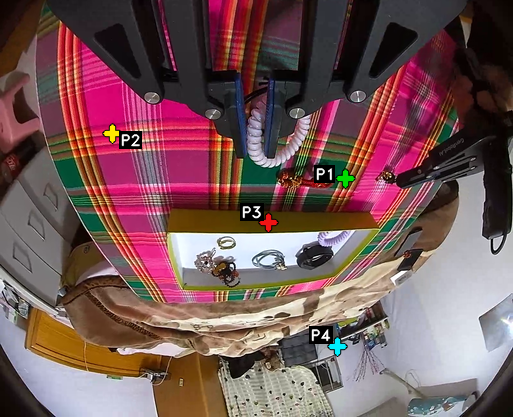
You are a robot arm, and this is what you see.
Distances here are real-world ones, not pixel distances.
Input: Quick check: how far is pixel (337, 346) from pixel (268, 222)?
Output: 284.2 cm.
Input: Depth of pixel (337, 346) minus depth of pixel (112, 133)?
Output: 185.4 cm.
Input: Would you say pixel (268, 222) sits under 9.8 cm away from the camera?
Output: No.
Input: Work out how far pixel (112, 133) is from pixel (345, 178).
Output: 24.5 cm.
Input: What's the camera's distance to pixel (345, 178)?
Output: 21.4 cm.
